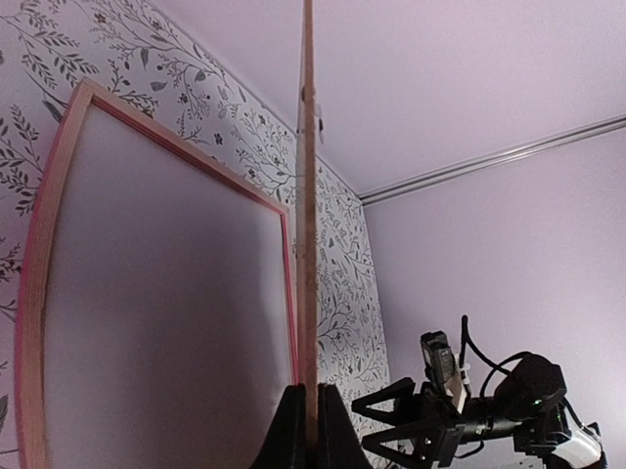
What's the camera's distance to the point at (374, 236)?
About 974 millimetres from the camera.
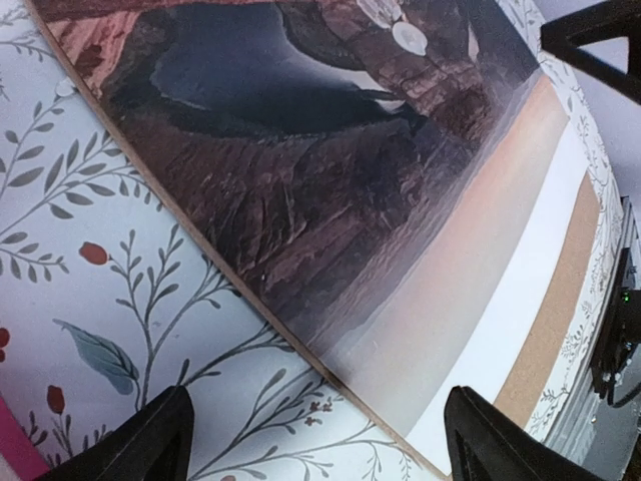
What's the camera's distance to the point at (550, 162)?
About 218 millimetres from the camera.
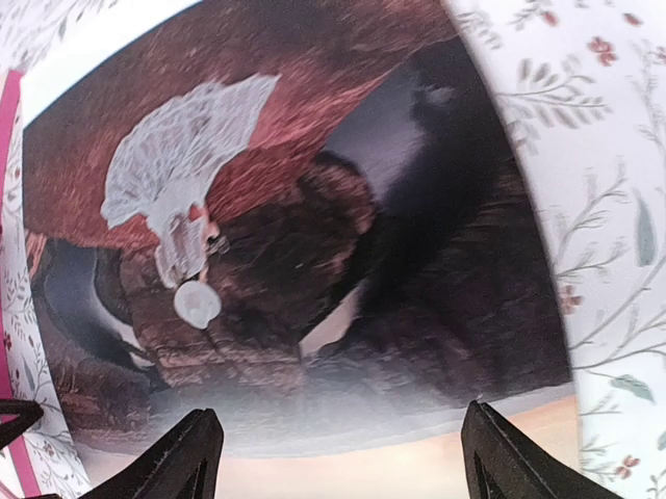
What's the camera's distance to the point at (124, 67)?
About 174 millimetres from the camera.
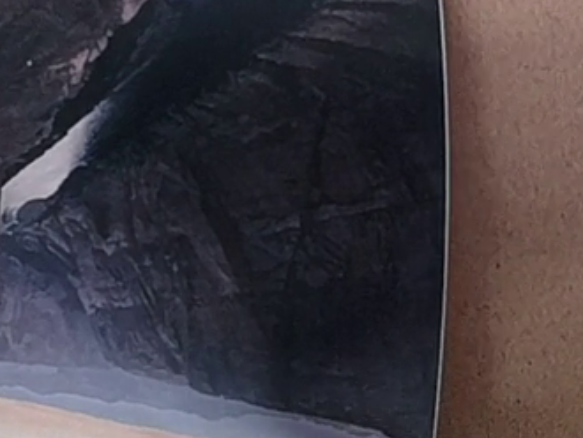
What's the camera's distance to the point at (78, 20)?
About 132 millimetres from the camera.
